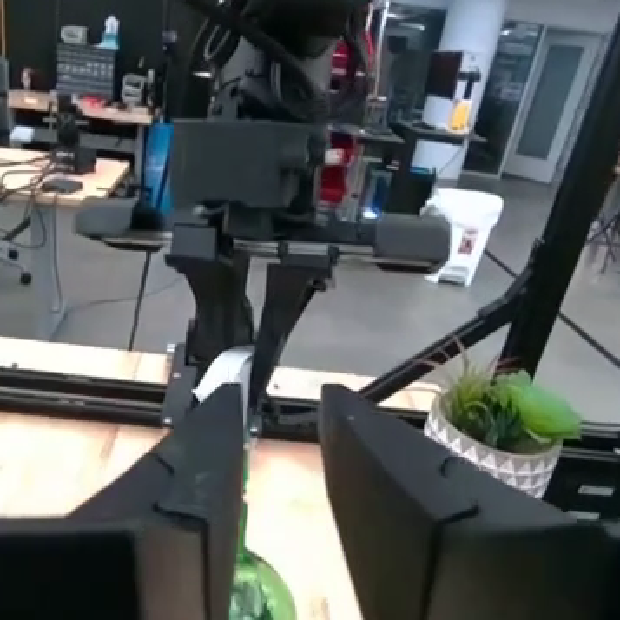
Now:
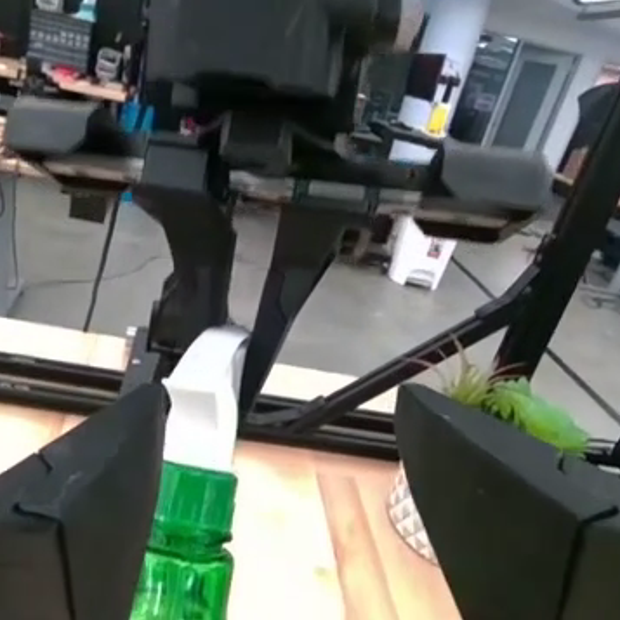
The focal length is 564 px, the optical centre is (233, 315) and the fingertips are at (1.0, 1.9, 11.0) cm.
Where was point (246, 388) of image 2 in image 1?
[252, 398]
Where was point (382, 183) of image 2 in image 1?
[342, 240]
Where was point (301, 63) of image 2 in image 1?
[263, 193]
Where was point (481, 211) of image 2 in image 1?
[411, 258]
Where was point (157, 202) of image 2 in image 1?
[182, 265]
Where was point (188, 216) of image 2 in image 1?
[205, 274]
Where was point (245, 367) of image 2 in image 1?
[251, 380]
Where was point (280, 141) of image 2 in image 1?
[261, 224]
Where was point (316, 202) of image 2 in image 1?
[294, 257]
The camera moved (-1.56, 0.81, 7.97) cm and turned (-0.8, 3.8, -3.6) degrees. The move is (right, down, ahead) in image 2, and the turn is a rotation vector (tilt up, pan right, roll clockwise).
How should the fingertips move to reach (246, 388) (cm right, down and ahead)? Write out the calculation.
Same point in image 1: (252, 398)
Lens distortion: small
With the camera's turn undone = (252, 398) rotated by (0.8, -3.8, 3.6) degrees = (210, 390)
Shift in x = 210 - 246 = -36 px
Pixels from centre = 210 - 233 = -23 px
Depth = (focal length * move right - pixels from centre * move ahead) / shift = (564 * (-1.56) - (-23) * 7.97) / (-36) = (-879.84 - (-183.31)) / (-36) = -696.53 / (-36) = 19.3 cm
Right of the camera = (x - centre x) * depth / focal length = (246 - 233) * 19.3 / 564 = 0.4 cm
Down from the camera = (y - centre y) * depth / focal length = (388 - 315) * 19.3 / 564 = 2.5 cm
From the fingertips = (right, down, depth) - fingertips = (0.4, 2.5, 19.3) - (1.0, 1.9, 11.0) = (-0.6, 0.6, 8.3) cm
If I closed now, would that point be between the fingertips? no
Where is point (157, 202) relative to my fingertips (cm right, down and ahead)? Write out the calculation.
Same point in image 1: (182, 265)
Lens distortion: small
With the camera's turn undone = (182, 265) rotated by (0.8, -3.8, 3.6) degrees = (147, 252)
Shift in y = 252 - 202 = 50 px
Pixels from centre = 252 - 315 = -63 px
Depth = (focal length * move down - pixels from centre * move ahead) / shift = (564 * 0.81 - (-63) * 7.97) / 50 = (456.84 - (-502.11)) / 50 = 958.95 / 50 = 19.2 cm
Right of the camera = (x - centre x) * depth / focal length = (157 - 233) * 19.2 / 564 = -2.6 cm
Down from the camera = (y - centre y) * depth / focal length = (202 - 315) * 19.2 / 564 = -3.8 cm
From the fingertips = (right, down, depth) - fingertips = (-2.6, -3.8, 19.2) - (1.0, 1.9, 11.0) = (-3.6, -5.7, 8.2) cm
If I closed now, would that point be between the fingertips? no
